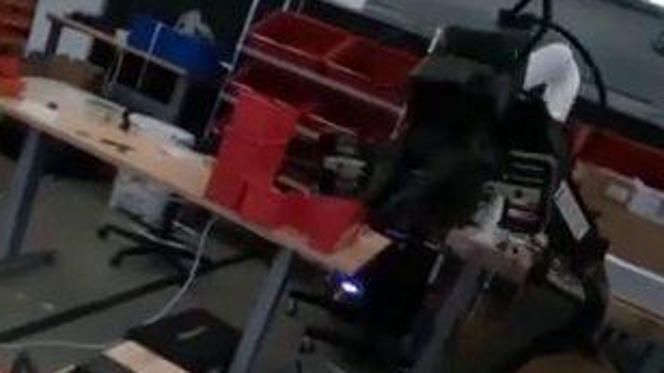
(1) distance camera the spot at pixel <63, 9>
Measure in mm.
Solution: 5510
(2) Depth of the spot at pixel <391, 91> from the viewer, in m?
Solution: 5.107
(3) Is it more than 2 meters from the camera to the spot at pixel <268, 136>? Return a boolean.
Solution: true
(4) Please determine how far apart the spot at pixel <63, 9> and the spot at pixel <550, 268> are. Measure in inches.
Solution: 214.7
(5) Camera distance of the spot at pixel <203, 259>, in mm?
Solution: 4182
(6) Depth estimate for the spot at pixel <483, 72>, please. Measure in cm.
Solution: 53.5
